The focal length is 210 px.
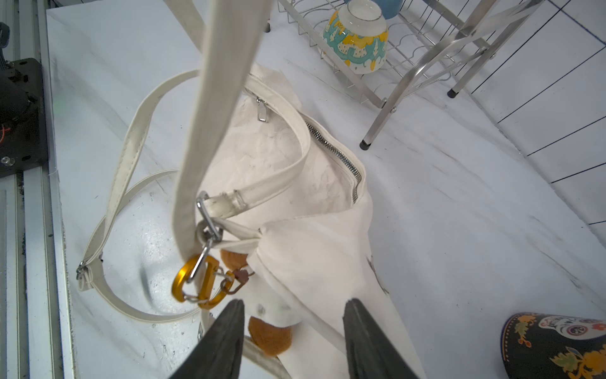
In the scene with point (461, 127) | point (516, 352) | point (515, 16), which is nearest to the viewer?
point (516, 352)

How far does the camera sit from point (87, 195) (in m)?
0.29

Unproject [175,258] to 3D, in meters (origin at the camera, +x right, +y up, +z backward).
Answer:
(-0.151, -0.081, -0.269)

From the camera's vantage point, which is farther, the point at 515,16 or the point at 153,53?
the point at 153,53

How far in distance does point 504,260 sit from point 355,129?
11.10 inches

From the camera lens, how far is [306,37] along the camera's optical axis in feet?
1.44

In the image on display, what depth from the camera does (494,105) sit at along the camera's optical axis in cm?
41.9

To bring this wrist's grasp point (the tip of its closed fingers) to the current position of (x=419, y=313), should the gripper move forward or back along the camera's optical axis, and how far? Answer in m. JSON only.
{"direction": "forward", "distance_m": 0.173}

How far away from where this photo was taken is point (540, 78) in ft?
1.16

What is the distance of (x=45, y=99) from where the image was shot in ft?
1.10

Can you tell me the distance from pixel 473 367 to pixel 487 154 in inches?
12.04

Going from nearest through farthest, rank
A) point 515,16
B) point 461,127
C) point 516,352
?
point 516,352, point 515,16, point 461,127

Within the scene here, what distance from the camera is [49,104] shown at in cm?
33.3

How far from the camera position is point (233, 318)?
78 mm

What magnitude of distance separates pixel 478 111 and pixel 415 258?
313 mm

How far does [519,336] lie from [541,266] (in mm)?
123

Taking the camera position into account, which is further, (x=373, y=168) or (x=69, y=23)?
(x=69, y=23)

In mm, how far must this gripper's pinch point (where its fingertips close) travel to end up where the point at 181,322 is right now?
219

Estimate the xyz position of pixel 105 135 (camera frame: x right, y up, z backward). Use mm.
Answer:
(-287, 76, -321)

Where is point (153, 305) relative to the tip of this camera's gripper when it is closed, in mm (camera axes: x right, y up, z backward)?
(-166, -76, -153)

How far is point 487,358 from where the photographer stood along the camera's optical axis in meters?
0.26

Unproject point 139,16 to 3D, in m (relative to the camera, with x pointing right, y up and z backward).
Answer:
(-0.309, 0.323, -0.422)

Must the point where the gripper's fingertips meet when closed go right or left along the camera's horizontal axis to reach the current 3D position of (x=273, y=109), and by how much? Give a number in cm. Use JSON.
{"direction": "left", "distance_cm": 2.5}

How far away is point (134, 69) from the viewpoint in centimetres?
37.2

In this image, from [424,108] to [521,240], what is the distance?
24.7 centimetres

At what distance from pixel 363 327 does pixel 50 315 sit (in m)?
0.35

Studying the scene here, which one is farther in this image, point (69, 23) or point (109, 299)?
point (69, 23)
